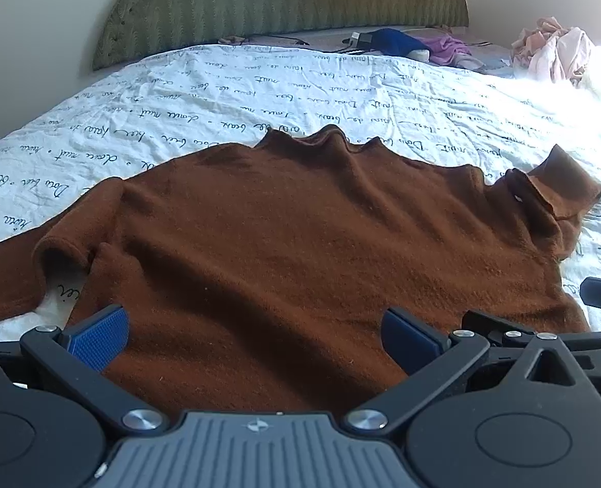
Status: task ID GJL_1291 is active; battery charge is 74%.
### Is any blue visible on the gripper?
Yes, it is.

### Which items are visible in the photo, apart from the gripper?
A brown garment, a white sheet printed with script, a greenish headboard and some bunched fabrics are visible.

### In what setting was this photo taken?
On a bed

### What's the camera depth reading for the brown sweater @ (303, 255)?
309 millimetres

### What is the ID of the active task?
GJL_1291

